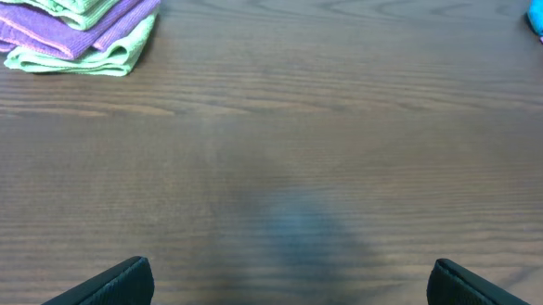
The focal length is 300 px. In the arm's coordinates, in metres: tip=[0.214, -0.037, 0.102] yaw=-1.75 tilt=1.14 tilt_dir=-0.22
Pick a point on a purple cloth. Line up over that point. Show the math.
Purple cloth: at (22, 27)
Where the gripper would land: below the image
Error right in the image ≈ -0.244 m
Error up in the image ≈ 0.244 m
Image right, in the arm's axes = (cos(yaw), sin(yaw)) = (cos(-1.75), sin(-1.75)) = (-0.178, -0.984)
Image up, in the arm's axes = (-sin(yaw), cos(yaw)) = (0.984, -0.178)
Move = error right × image right + error up × image up = -0.244 × (-0.178, -0.984) + 0.244 × (0.984, -0.178) = (0.284, 0.197) m
Target = tip + move = (0.214, -0.037) + (0.284, 0.197) = (0.498, 0.160) m
Length of the move = √(0.284² + 0.197²) = 0.346 m
Lined up to begin with (within 0.02 m)? 0.346 ≥ 0.02, so no
